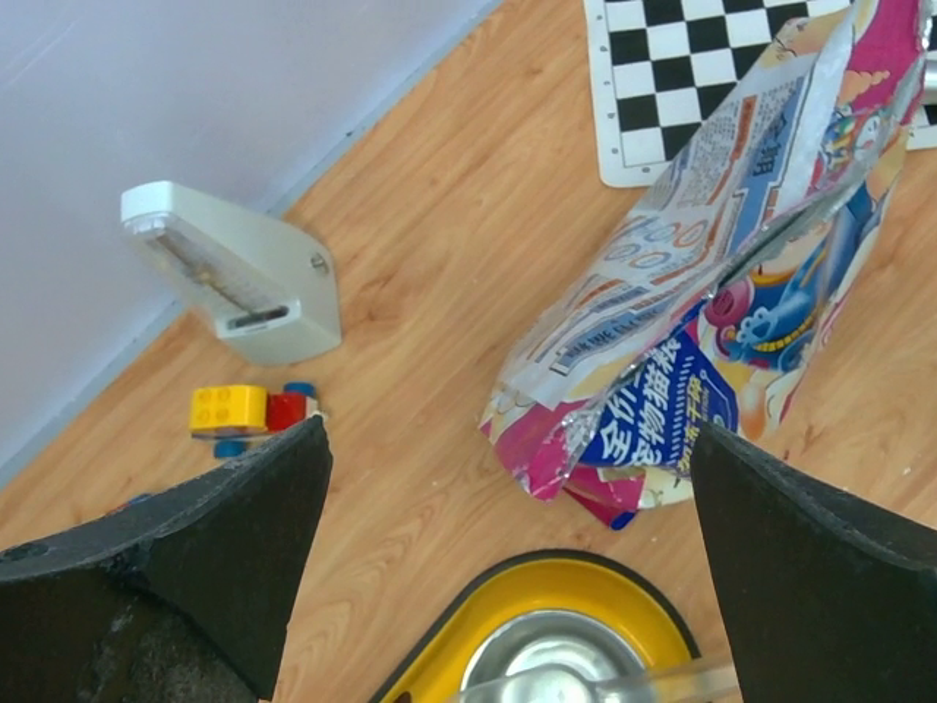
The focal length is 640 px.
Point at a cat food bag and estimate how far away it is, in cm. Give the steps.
Pixel: (674, 314)
Opposite edges: (550, 499), (925, 54)
Size in pixels = √((925 − 550)² + (499 − 54)²) = 582 px
Real size ≈ 23.3 cm
Distance = focal length × real size / size in pixels = 640 × 23.3 / 582 = 25.6 cm
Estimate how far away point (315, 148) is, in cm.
63.8
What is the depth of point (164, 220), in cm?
41.5
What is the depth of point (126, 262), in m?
0.569
